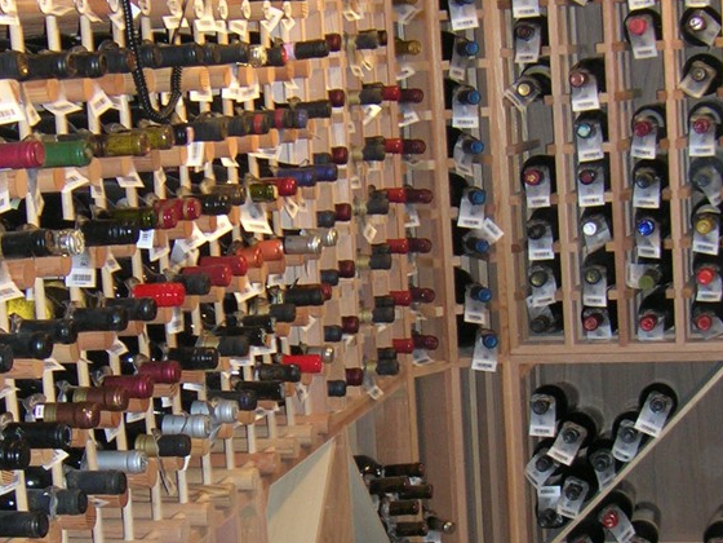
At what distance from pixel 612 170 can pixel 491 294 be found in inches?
15.5

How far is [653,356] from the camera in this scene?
306 cm

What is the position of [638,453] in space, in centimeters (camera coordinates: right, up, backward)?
(64, -42, -309)

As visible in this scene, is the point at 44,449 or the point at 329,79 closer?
the point at 44,449

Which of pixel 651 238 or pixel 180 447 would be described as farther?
pixel 651 238

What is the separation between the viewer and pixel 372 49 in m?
2.82

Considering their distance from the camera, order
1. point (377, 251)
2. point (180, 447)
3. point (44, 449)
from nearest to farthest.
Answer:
point (44, 449) < point (180, 447) < point (377, 251)

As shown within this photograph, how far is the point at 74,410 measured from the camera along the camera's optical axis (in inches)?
57.1

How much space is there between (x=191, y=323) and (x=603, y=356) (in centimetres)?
131

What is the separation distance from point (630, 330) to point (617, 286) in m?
0.11

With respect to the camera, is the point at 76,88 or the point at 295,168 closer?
the point at 76,88

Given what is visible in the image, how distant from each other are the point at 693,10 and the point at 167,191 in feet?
5.23

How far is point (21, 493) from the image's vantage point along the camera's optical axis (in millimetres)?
1417

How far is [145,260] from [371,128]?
102cm

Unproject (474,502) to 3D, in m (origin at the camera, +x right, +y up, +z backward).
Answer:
(0.28, -0.57, -3.27)

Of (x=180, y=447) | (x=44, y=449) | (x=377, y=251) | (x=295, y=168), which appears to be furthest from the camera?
(x=377, y=251)

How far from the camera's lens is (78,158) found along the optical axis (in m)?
1.41

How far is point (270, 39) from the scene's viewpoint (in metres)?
2.24

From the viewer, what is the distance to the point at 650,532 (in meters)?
3.23

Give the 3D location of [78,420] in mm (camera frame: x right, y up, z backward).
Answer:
(-310, -163, -1448)

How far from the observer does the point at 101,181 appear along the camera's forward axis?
1.66m

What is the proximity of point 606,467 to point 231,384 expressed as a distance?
4.40 ft

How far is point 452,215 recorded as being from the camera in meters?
3.09
